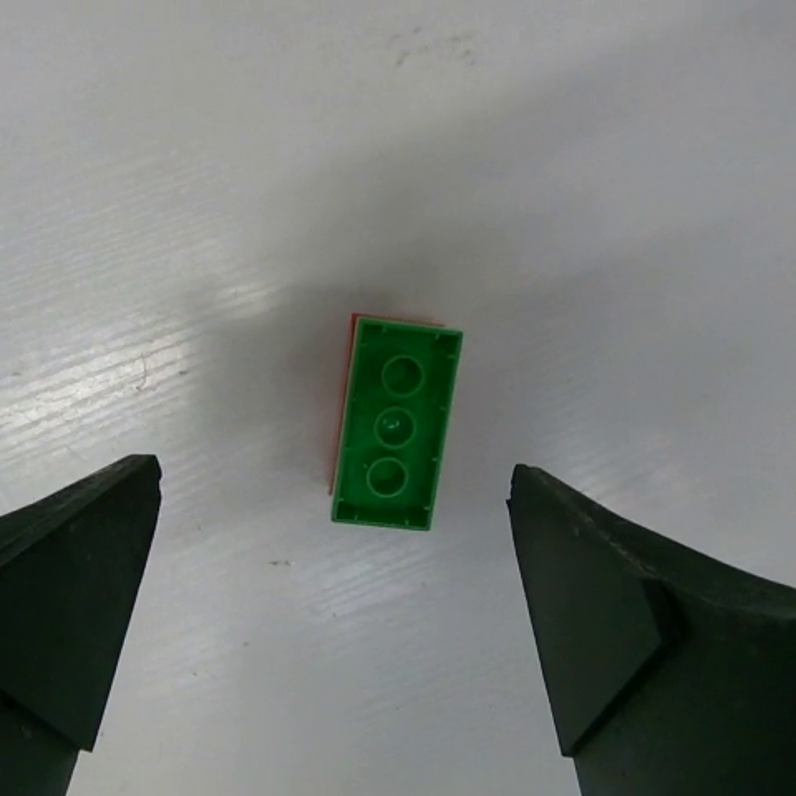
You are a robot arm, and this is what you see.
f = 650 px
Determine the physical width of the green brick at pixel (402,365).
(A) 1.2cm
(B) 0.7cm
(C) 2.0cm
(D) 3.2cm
D
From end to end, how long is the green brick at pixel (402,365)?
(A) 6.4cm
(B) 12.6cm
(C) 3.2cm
A
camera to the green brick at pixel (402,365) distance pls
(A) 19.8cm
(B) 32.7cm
A
